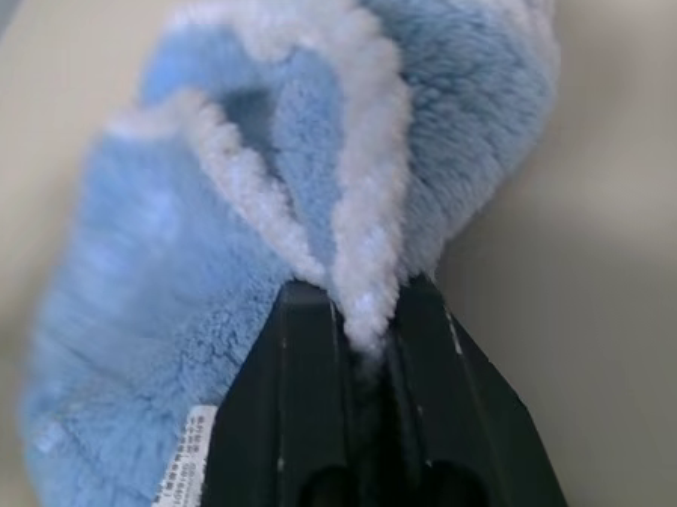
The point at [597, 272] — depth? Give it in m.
Roughly 0.092 meters.
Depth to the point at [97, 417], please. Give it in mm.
Roughly 106 millimeters.
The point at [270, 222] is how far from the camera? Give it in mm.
Roughly 89 millimeters.
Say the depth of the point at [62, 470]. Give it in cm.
Roughly 10.7 centimeters.
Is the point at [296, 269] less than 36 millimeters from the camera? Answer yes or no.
No.
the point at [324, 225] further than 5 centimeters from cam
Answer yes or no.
Yes.
